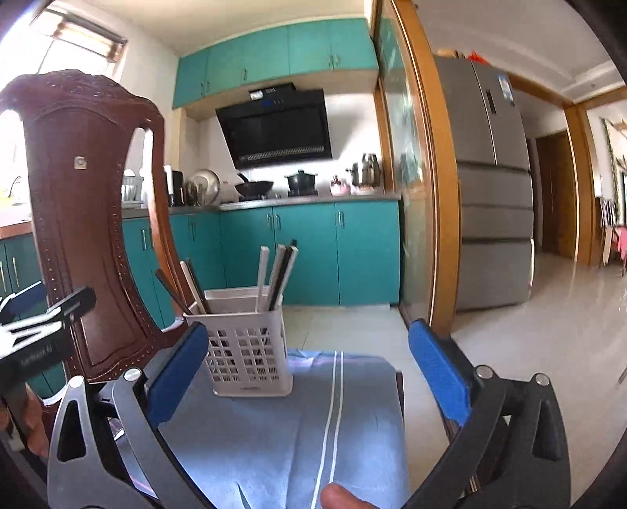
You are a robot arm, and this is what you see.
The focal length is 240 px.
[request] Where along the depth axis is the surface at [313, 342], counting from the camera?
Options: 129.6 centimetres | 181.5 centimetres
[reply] 129.6 centimetres
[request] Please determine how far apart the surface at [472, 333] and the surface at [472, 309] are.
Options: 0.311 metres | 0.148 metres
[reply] 0.311 metres
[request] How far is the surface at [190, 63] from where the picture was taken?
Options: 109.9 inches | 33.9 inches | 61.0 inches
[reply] 61.0 inches
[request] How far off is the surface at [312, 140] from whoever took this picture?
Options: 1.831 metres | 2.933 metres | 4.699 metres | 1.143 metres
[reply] 1.831 metres
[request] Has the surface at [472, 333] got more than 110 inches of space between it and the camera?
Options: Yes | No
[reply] No
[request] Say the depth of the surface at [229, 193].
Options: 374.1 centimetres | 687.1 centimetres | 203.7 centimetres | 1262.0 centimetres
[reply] 203.7 centimetres
